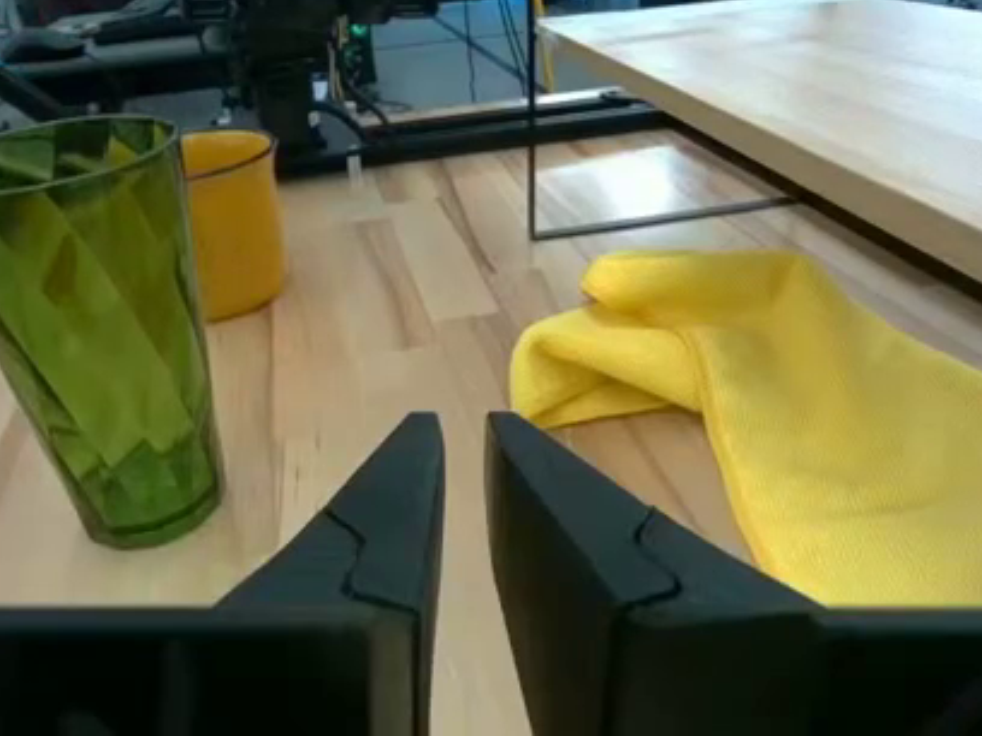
- Determine the axial distance between the fingertips and the green tumbler near (49, 203). Use centimeters. Answer in JSON.
- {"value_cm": 13.7}
- I'd like the distance from the camera to the yellow mug near (225, 270). Use centimeters. Answer in JSON.
- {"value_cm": 46.9}
- What would it take, sideways and vertically, for the arm to point at the green tumbler near (49, 203), in centimeters? Answer in JSON. Use signs: + is right and down.
- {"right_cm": -11.7, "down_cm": -0.2}
- How far must the arm move sideways so the gripper is aligned with the yellow mug near (225, 270), in centimeters? Answer in JSON. Use signs: + is right.
- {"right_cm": -11.5}
